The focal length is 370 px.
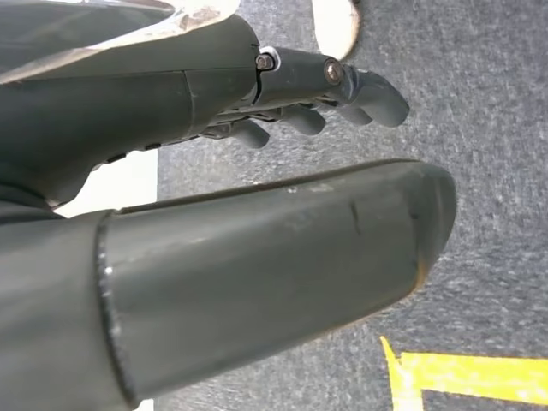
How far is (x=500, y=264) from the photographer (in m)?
0.433

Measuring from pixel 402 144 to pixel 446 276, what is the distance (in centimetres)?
20.1

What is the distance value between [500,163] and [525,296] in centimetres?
16.4

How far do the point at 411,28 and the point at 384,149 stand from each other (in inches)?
7.04

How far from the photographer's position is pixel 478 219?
0.455 metres

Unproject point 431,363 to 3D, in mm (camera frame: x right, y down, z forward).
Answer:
(218, 219, 490)

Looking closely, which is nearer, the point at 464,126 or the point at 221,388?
the point at 464,126

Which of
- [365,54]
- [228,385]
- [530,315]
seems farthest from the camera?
[228,385]

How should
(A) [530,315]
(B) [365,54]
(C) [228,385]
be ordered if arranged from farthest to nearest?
(C) [228,385], (B) [365,54], (A) [530,315]

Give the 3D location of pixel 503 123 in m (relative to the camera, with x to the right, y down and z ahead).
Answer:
(0.287, -0.102, 0.436)

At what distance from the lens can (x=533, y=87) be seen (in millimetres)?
413

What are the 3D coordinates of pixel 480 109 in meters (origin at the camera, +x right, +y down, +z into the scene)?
(0.268, -0.125, 0.456)

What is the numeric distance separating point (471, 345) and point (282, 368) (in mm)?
362

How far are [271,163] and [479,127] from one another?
15.29 inches

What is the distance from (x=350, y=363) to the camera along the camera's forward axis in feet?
1.926

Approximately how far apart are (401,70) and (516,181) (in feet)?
0.761

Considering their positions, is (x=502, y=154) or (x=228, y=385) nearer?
(x=502, y=154)

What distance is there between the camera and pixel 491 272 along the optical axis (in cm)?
44.0

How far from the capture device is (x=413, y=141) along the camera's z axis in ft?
1.713

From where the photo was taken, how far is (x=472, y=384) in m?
0.451

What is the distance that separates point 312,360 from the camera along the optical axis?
2.113 ft

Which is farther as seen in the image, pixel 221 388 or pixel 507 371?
pixel 221 388

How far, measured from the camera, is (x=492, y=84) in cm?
44.6
